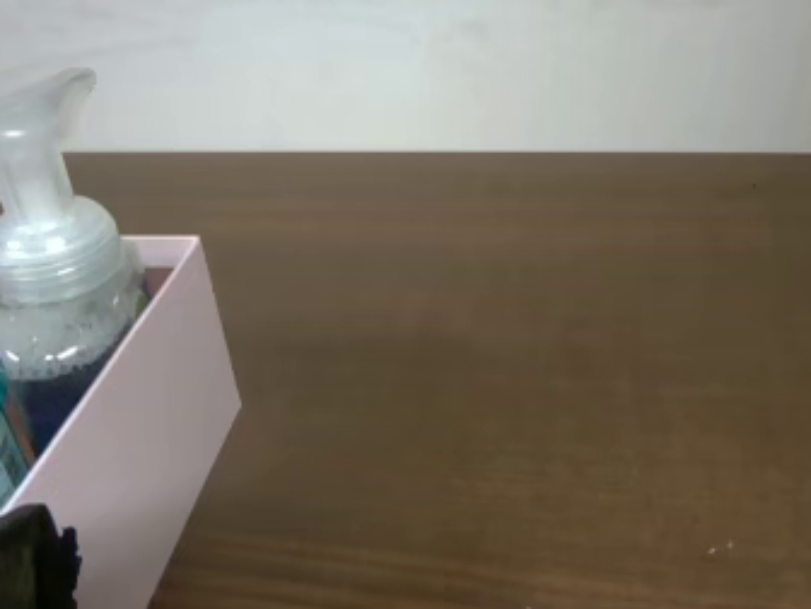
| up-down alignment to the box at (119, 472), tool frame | Down 10.2 cm |
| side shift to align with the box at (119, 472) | Left 10.8 cm |
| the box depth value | 26.3 cm |
